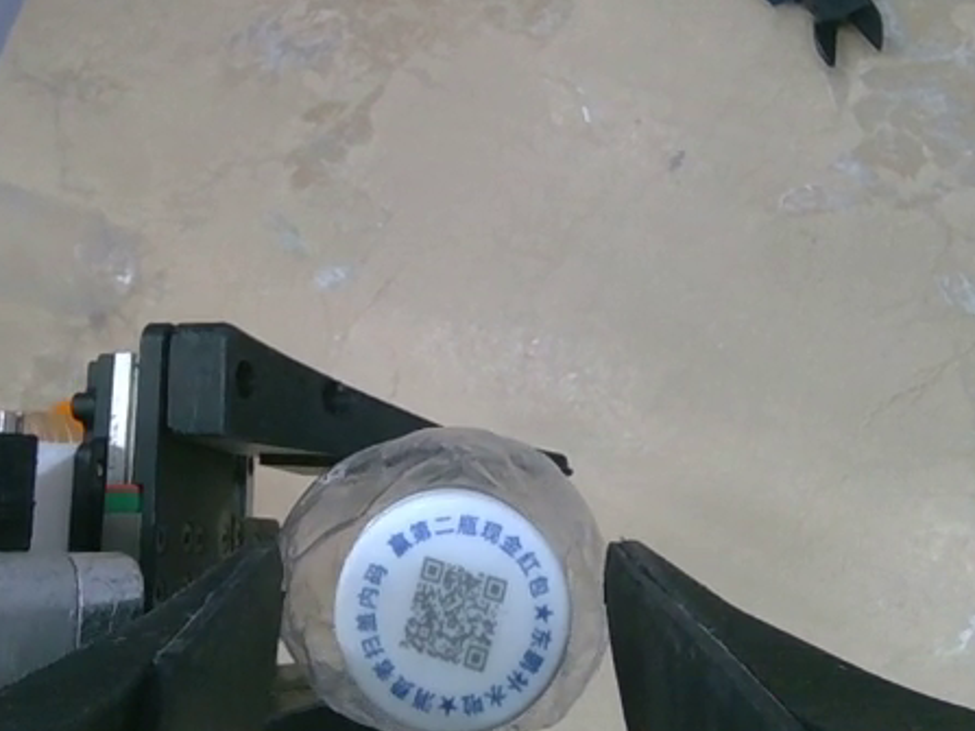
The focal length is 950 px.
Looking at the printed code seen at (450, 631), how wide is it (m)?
0.010 metres.
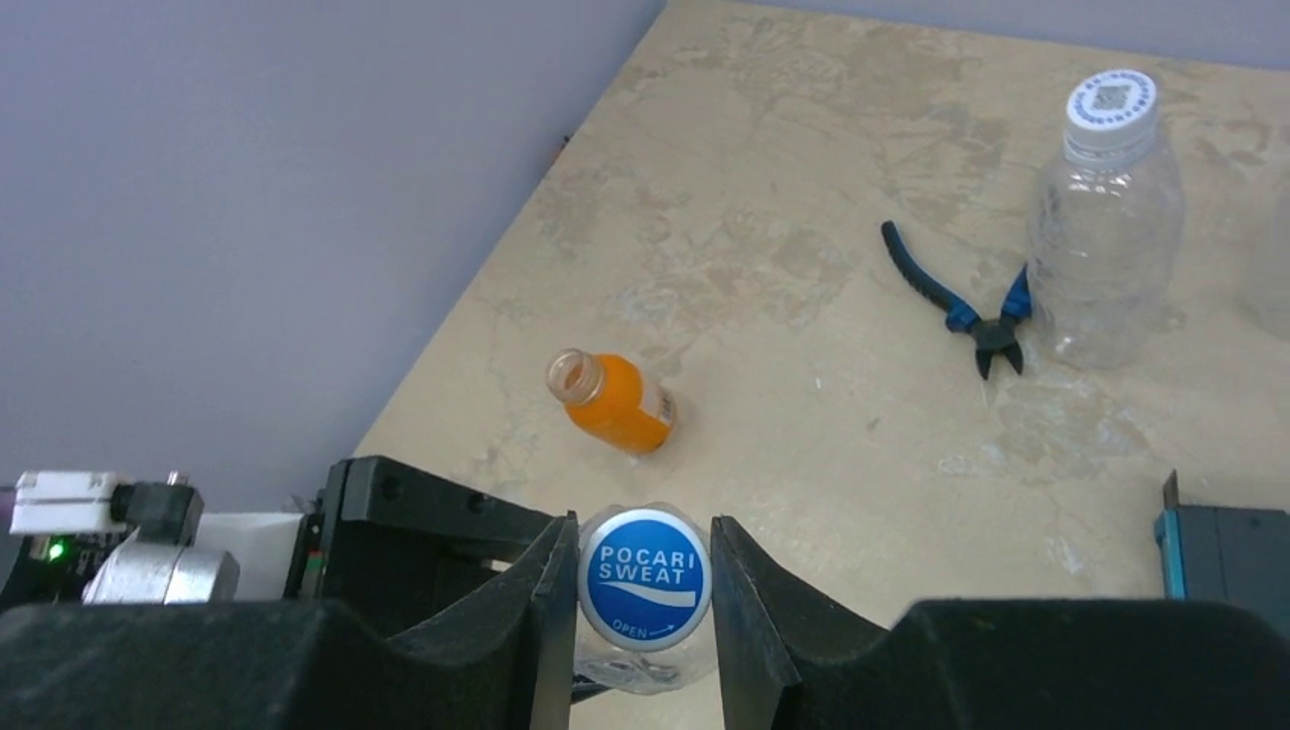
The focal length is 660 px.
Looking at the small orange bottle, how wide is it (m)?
0.060 metres.
